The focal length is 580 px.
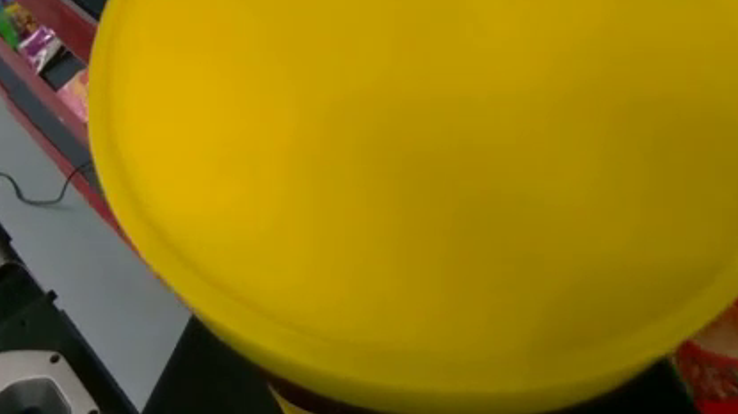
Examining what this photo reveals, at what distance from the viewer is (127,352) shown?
1.222 metres

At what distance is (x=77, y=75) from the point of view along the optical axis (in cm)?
101.4

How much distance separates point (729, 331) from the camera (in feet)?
0.663

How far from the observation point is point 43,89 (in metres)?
1.026

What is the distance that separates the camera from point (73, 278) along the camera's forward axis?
1.316 meters

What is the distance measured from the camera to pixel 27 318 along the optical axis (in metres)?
0.469

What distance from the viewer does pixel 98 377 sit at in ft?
1.444

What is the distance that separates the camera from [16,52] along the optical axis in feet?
3.424

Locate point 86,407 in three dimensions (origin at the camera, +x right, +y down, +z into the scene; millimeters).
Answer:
(-207, 147, 423)

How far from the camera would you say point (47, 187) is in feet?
4.687
